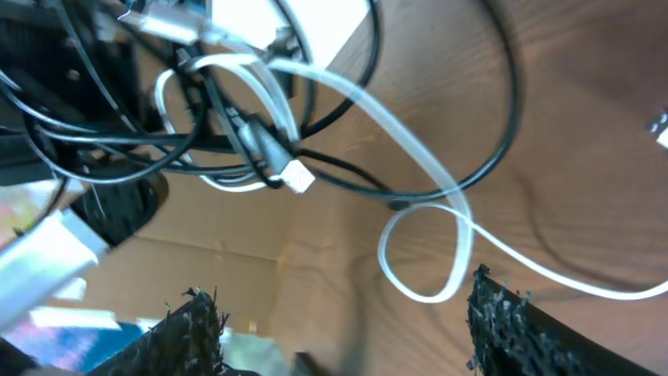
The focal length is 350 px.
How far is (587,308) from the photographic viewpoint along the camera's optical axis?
7.95 inches

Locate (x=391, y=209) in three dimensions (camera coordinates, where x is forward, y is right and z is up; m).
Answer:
(0.456, 0.077, -0.028)

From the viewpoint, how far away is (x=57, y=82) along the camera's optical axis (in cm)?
19.9

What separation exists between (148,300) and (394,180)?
754 mm

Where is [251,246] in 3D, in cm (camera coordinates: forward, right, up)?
(97.8, -23.3, -16.6)

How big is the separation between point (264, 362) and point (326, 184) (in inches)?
22.11

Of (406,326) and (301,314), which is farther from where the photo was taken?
(301,314)

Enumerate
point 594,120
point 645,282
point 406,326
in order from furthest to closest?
1. point 406,326
2. point 594,120
3. point 645,282

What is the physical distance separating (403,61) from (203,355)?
51.9 cm

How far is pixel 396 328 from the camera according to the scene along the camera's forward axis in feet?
1.259

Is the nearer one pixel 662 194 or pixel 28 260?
pixel 662 194

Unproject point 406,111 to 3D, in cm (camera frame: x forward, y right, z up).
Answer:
(48.2, 10.2, 10.7)

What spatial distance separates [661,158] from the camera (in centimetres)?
18.5

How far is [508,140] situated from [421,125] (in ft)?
0.507

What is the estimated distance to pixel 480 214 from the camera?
30.2 cm

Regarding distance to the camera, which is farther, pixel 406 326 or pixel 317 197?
pixel 317 197

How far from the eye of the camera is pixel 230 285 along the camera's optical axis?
949mm

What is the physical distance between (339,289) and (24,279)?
0.392 m

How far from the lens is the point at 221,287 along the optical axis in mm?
941

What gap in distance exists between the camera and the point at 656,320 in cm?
17.1

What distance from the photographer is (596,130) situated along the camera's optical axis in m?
0.221

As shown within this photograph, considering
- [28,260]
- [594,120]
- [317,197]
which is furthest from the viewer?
[317,197]

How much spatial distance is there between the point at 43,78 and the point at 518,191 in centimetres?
32.4
